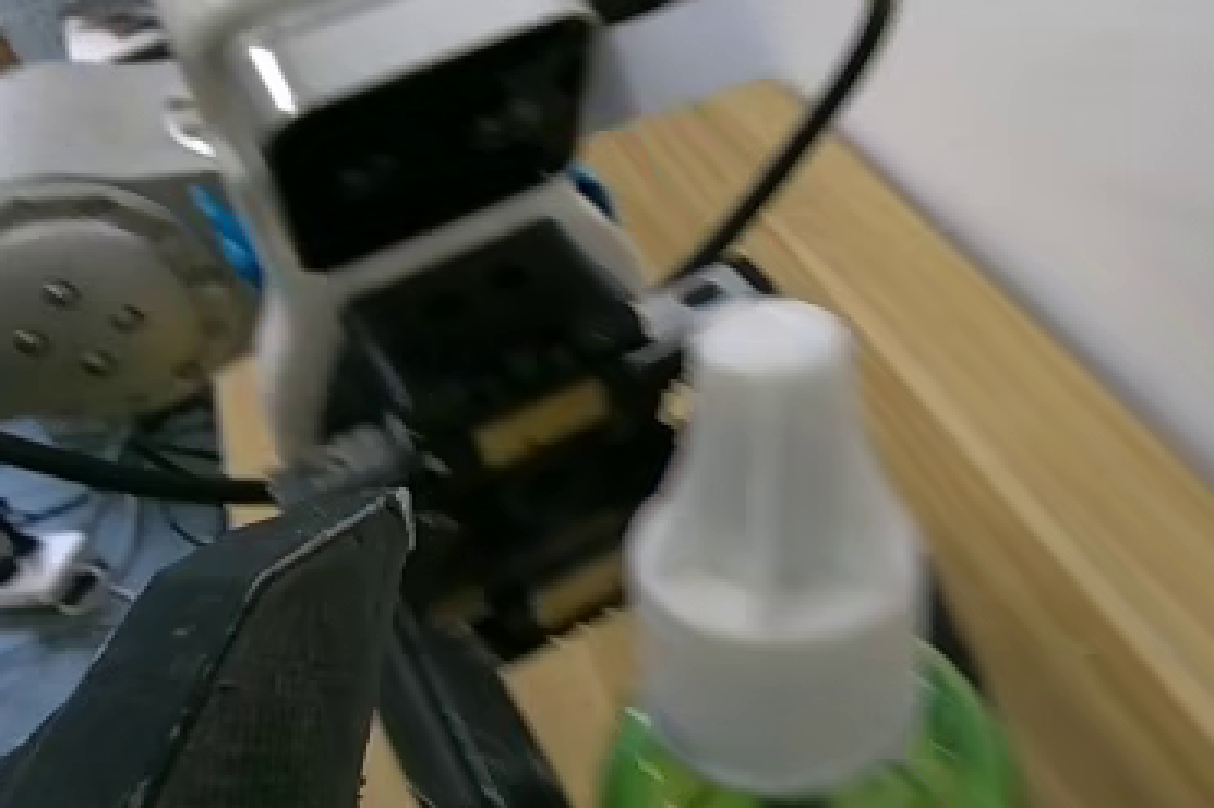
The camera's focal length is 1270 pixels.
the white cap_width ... 1 inch
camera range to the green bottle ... 5 inches
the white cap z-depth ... 4 inches
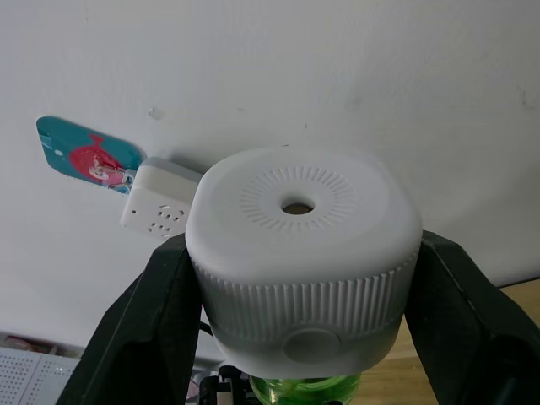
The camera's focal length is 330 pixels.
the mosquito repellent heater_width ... 2 inches
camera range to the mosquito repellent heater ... 3 inches
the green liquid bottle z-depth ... 4 inches
